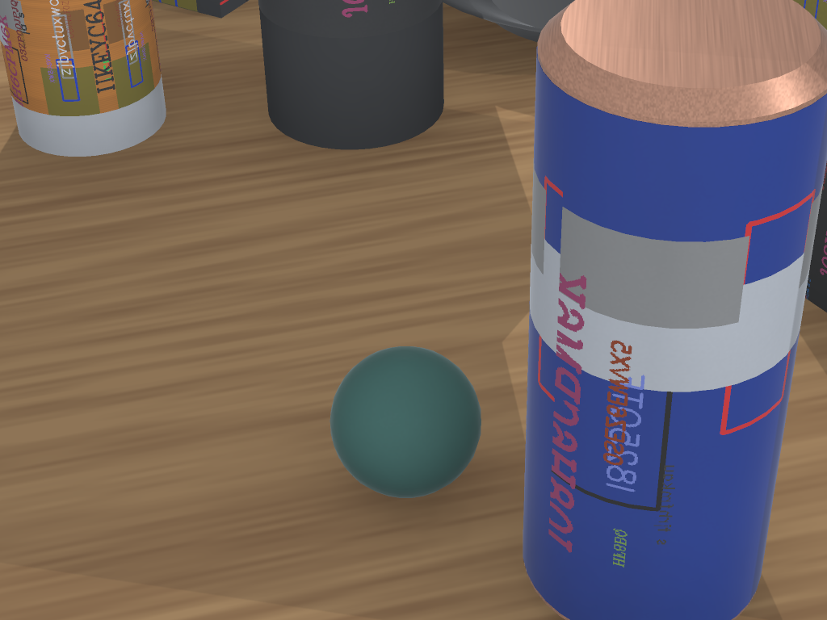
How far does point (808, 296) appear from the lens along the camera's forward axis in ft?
1.41

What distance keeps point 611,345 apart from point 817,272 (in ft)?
0.52

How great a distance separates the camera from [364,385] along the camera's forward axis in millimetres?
353

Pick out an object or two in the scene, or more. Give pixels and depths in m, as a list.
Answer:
- can (666, 297): 0.273 m

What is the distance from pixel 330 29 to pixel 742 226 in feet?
0.79

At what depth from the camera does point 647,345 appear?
28.0 cm

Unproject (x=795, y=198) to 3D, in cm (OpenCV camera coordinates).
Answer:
(6.6, -1.9, 26.8)

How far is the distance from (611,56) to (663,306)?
0.04 m

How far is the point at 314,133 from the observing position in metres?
0.50

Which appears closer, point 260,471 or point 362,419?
point 362,419

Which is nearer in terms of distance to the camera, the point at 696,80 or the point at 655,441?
the point at 696,80

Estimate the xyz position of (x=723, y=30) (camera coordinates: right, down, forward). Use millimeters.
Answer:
(54, -49, 269)

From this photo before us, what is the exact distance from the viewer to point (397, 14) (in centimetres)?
47.9

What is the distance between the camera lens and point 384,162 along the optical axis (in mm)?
496

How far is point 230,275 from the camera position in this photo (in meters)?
0.45

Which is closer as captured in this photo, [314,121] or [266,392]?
[266,392]

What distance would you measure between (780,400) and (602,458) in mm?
37

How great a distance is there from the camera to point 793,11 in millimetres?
275
